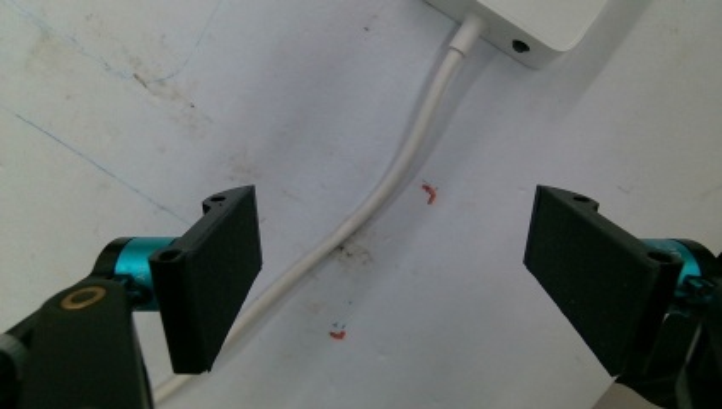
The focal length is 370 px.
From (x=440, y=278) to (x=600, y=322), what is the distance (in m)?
0.126

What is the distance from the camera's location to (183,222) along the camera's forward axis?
214 mm

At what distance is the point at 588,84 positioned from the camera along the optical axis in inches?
7.45

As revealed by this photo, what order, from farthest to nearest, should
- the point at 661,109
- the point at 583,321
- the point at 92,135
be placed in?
the point at 92,135
the point at 661,109
the point at 583,321

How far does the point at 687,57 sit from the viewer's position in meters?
0.184

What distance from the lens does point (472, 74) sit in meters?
0.193

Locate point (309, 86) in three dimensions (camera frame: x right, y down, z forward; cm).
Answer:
(-2.8, -6.4, 20.0)

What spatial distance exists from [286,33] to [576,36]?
140 millimetres

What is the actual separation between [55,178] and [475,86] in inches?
9.72

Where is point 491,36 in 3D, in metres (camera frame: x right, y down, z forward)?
(0.065, -0.083, 0.183)

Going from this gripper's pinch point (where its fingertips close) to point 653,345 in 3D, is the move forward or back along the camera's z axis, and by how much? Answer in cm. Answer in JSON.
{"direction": "back", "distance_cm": 4.2}

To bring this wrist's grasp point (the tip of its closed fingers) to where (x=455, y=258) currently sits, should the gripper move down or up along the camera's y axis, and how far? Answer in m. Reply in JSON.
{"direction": "down", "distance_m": 0.022}

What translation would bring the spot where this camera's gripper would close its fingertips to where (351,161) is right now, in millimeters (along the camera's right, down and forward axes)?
(-15, -31, 89)

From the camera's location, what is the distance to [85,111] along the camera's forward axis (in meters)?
0.211

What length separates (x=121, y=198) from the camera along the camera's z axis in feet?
0.706

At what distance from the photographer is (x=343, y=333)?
0.214 meters

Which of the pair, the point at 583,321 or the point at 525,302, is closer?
the point at 583,321

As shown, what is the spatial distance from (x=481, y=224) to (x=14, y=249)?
0.278 meters

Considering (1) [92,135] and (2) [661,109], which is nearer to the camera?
(2) [661,109]

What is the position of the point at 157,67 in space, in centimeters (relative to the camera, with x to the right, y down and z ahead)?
(-11.4, -7.7, 20.5)

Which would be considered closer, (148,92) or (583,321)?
(583,321)

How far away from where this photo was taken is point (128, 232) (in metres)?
0.217

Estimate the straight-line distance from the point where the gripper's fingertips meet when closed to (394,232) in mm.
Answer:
92

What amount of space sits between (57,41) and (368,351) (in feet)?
0.822

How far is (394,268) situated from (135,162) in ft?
0.527

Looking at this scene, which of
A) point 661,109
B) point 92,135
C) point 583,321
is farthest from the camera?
point 92,135

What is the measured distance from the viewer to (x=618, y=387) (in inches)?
8.06
